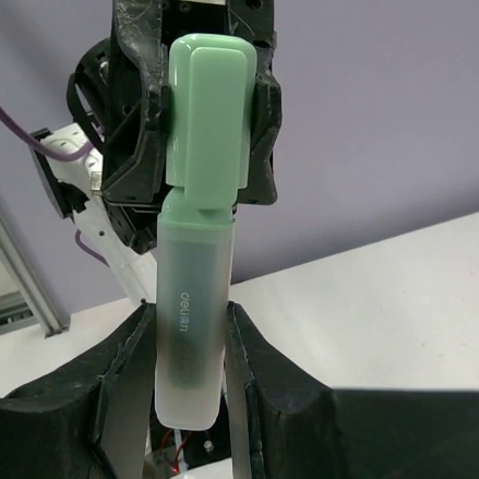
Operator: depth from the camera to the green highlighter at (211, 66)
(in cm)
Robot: 11.7 cm, roughly.
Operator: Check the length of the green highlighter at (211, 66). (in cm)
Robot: Estimated 13.0 cm.
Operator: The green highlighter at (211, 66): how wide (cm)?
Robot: Maybe 2.3 cm.
